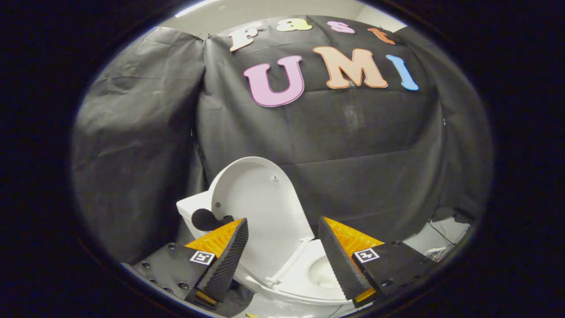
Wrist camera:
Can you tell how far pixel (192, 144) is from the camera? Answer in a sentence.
The camera is separated from pixel (192, 144) by 24.1 inches.
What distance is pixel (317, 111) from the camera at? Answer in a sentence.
The distance between the camera and pixel (317, 111) comes out to 23.5 inches.
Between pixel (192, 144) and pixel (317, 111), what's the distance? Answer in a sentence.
The actual distance between pixel (192, 144) and pixel (317, 111) is close to 24.9 inches.
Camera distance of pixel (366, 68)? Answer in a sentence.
The range from the camera to pixel (366, 68) is 18.4 inches.
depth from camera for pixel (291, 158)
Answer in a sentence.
From where the picture was taken, pixel (291, 158) is about 25.8 inches away.
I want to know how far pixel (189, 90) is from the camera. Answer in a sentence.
The range from the camera to pixel (189, 90) is 20.6 inches.
